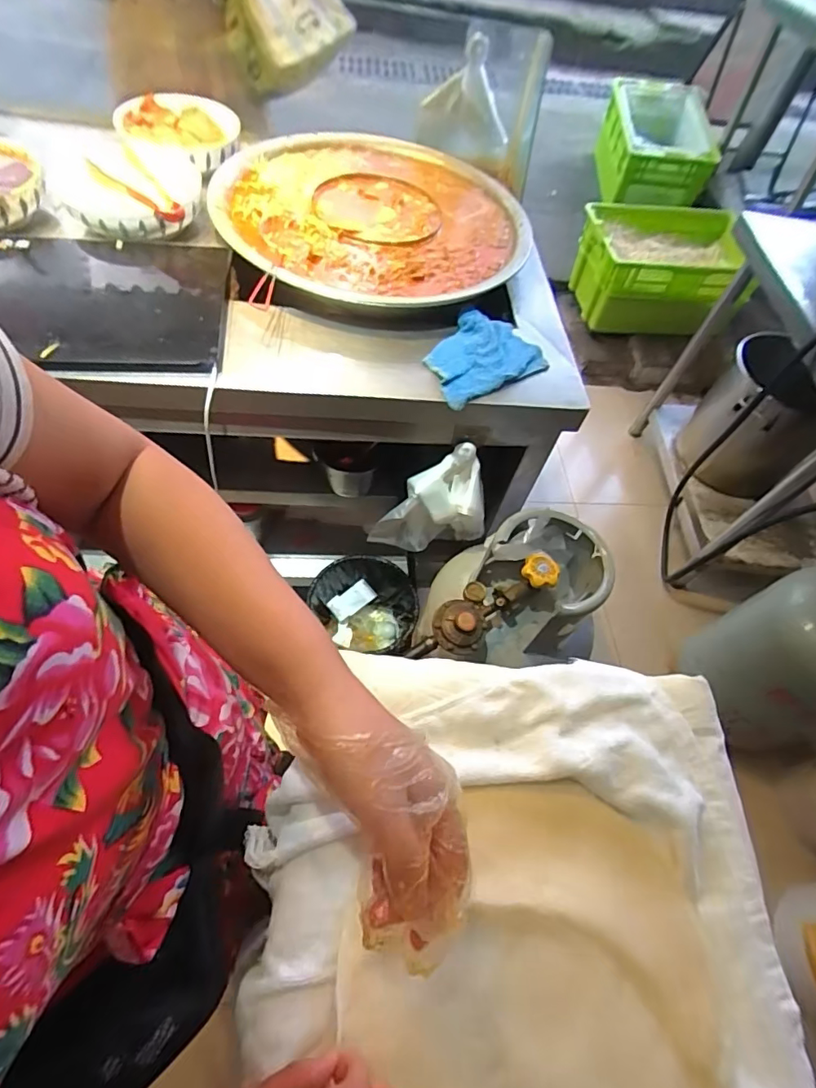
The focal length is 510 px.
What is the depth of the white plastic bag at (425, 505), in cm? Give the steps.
Edges: (368, 534), (483, 533)
Actual span ≈ 21.6 cm
Span in the image = √((483 − 368)² + (534 − 533)²) = 115 px
Distance = focal length × actual span / span in the image = 510 × 21.6 / 115 = 95.8 cm
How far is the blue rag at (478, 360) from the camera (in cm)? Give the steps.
Edges: (443, 397), (540, 348)
Actual span ≈ 17.7 cm
Span in the image = √((540 − 443)² + (397 − 348)²) = 109 px
Distance = focal length × actual span / span in the image = 510 × 17.7 / 109 = 82.8 cm
